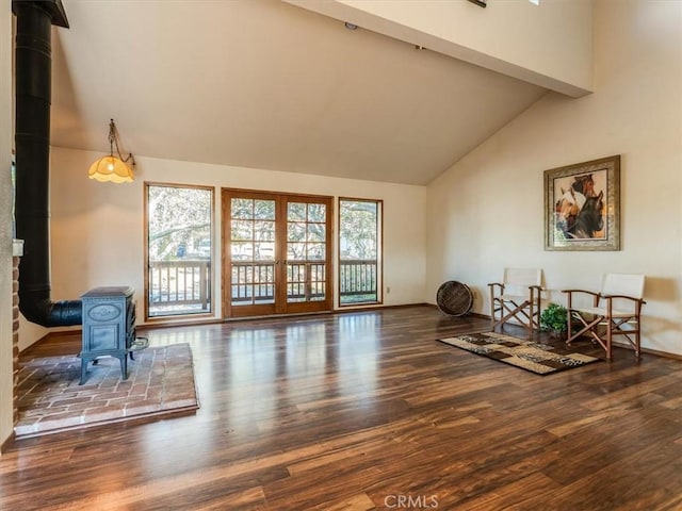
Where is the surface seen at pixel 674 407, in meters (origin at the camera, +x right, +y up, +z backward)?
(2.46, -1.12, -2.51)

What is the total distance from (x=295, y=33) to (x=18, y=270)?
10.6 feet

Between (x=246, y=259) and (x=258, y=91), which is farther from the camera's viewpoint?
(x=246, y=259)

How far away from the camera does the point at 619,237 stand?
414 cm

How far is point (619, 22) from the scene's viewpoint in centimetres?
414

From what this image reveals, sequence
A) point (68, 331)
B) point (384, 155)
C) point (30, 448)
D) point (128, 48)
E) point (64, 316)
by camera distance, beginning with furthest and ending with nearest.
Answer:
point (384, 155), point (68, 331), point (128, 48), point (64, 316), point (30, 448)

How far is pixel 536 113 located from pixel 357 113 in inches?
107

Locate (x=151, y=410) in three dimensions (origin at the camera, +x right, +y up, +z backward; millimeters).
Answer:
(-1344, -1102, -2420)

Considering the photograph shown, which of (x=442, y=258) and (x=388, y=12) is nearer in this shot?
(x=388, y=12)

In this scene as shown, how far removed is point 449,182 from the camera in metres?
6.72

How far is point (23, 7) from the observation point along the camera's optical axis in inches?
105

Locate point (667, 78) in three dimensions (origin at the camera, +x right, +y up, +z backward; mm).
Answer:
(3578, 1944, -3730)

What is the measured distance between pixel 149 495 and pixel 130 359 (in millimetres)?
2255

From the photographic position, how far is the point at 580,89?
4312 millimetres

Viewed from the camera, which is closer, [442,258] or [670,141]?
[670,141]

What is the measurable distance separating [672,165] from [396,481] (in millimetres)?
4403

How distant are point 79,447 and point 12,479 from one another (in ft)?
1.03

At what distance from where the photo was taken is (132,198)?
16.4 feet

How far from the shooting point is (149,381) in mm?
2898

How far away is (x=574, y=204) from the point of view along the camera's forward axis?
15.1 feet

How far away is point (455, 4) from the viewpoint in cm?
327

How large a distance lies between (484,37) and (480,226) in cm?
328

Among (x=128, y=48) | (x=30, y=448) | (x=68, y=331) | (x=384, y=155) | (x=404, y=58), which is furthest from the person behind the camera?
(x=384, y=155)
